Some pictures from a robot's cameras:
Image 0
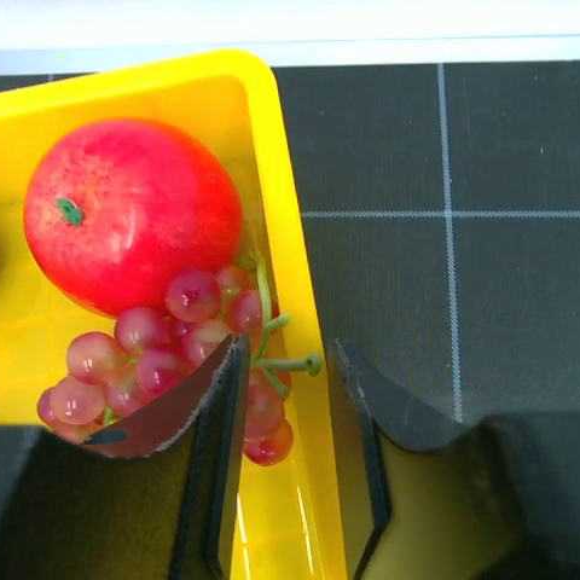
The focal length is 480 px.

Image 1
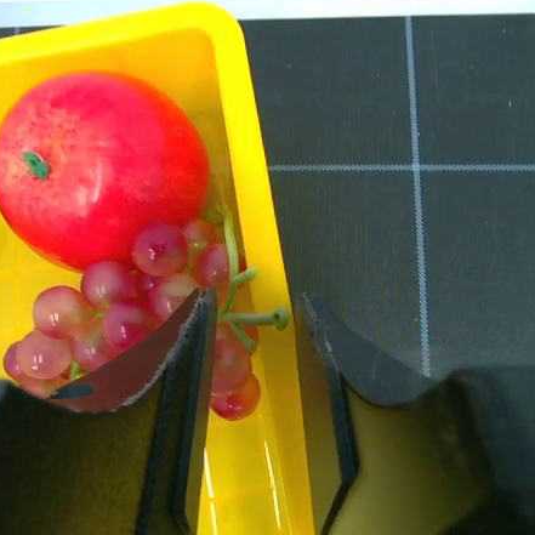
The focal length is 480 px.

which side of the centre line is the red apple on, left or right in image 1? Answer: Left.
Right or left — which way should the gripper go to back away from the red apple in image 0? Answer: Right.
